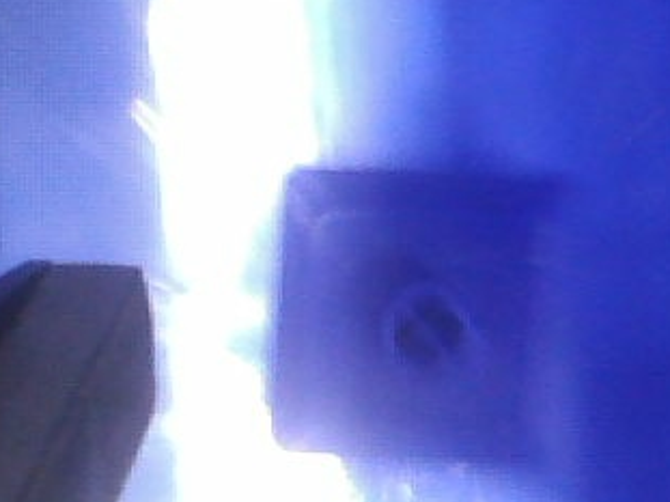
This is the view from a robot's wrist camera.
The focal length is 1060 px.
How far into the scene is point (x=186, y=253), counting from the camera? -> The camera depth at point (x=186, y=253) is 8.4 inches.
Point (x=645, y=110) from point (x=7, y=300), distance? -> In the real scene, point (x=645, y=110) and point (x=7, y=300) are separated by 5.8 inches, point to point.
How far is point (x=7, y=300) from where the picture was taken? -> From the viewpoint of this photo, point (x=7, y=300) is 4.2 inches away.
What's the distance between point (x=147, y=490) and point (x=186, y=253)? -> The distance of point (x=147, y=490) from point (x=186, y=253) is about 1.8 inches.
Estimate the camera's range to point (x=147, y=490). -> Measured from the camera, point (x=147, y=490) is 8.6 inches away.
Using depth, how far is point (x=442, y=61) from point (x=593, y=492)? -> The distance from point (x=442, y=61) to point (x=593, y=492) is 3.5 inches.
